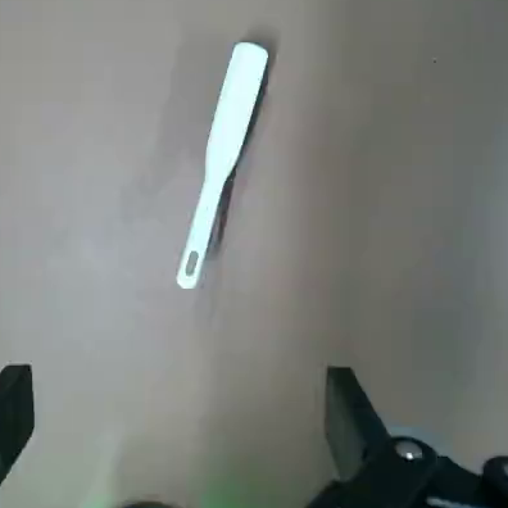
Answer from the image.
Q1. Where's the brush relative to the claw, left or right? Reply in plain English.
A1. Should be right.

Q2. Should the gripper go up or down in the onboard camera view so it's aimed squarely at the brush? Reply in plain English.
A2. Needs to go up.

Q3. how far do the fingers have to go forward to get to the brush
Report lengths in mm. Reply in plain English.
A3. Approx. 419 millimetres.

